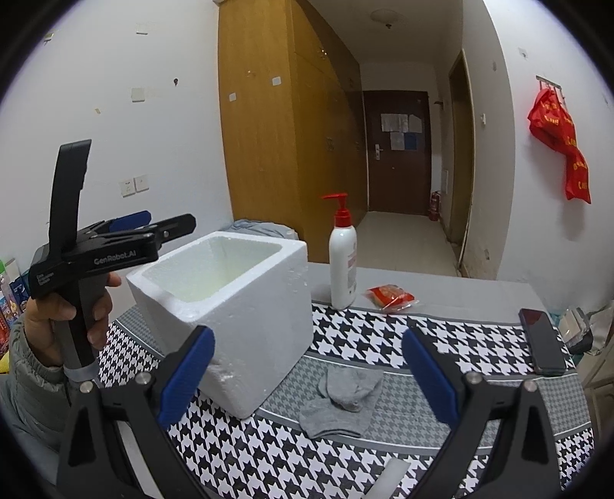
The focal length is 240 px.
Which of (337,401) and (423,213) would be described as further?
(423,213)

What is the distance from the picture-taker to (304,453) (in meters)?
0.190

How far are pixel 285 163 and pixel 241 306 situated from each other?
1.375 meters

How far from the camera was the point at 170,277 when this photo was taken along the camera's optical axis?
0.949 ft

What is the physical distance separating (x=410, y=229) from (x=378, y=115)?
188.2cm

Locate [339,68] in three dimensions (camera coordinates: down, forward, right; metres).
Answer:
(-2.124, 1.917, 0.355)

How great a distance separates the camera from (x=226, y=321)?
0.612 feet

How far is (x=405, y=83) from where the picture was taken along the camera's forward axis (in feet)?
8.619

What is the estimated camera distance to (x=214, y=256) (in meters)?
0.354

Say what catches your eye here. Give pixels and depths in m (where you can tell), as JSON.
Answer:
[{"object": "red-capped lotion bottle", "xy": [342, 261], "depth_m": 0.375}, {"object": "dark phone", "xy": [541, 342]}, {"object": "foam box", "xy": [250, 307], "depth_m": 0.210}, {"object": "red packet", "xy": [390, 296], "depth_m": 0.400}]

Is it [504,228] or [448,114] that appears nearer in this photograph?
[504,228]

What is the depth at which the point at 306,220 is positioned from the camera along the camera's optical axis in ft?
5.304

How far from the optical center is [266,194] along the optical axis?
1556 mm

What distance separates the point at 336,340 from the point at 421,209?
372.3cm

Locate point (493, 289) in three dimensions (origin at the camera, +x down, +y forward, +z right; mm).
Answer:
(62, 399, 411)

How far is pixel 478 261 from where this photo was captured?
140.1cm

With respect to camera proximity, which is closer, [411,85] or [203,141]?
[203,141]

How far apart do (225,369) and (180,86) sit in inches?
64.31
